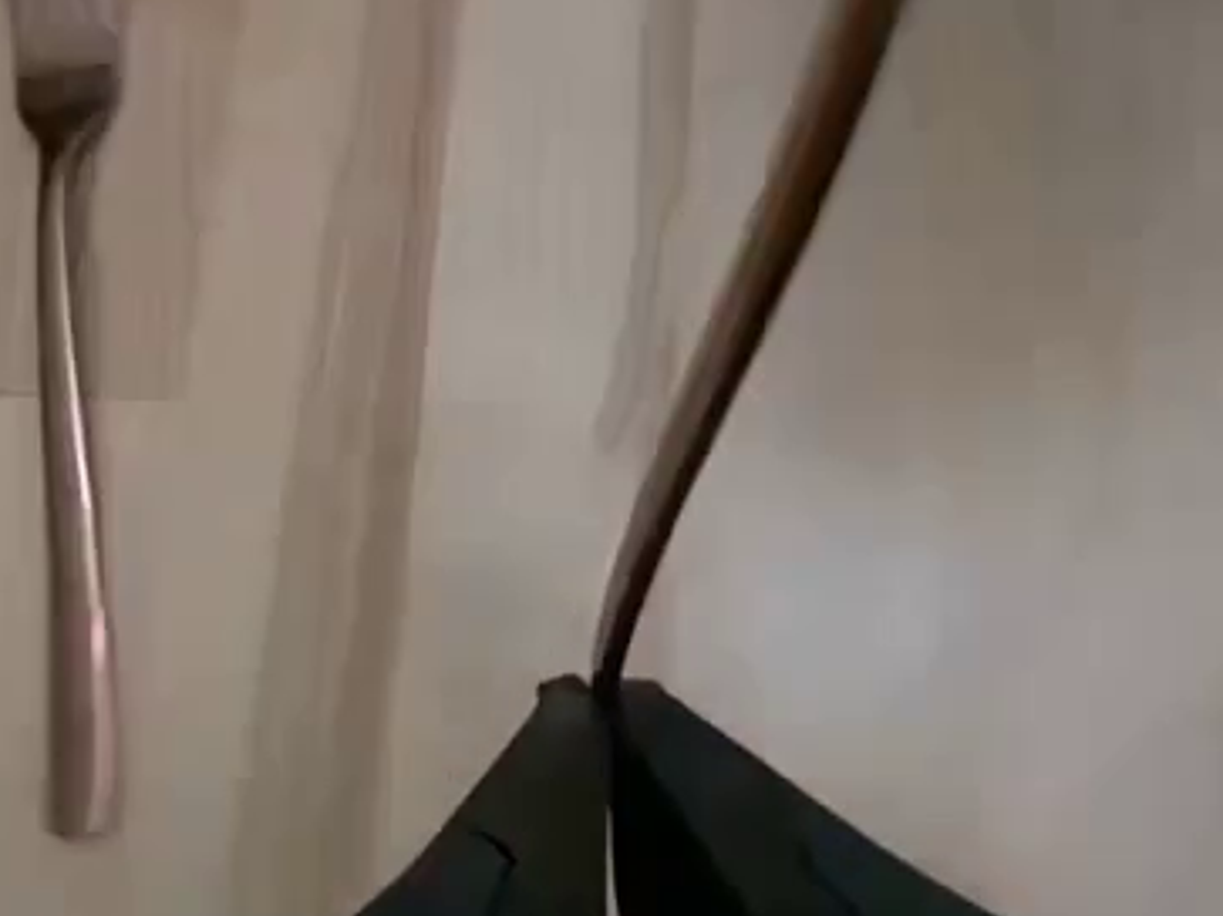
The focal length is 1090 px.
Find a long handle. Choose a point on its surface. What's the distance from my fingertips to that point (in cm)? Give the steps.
Where the fingertips would meet: at (605, 714), depth: about 10.9 cm
Long handle: at (79, 634), depth: about 20.0 cm
Forward = object depth - fingertip depth = 20.0 - 10.9 = 9.1 cm
Right of the fingertips: about -8.8 cm
Down from the fingertips: about 0.1 cm
Straight-line distance = sqrt(forward^2 + right^2 + down^2) = sqrt(9.1^2 + (-8.8)^2 + 0.1^2) = 12.7 cm
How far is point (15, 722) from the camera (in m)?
0.198
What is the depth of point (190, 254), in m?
0.214
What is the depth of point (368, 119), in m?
0.216
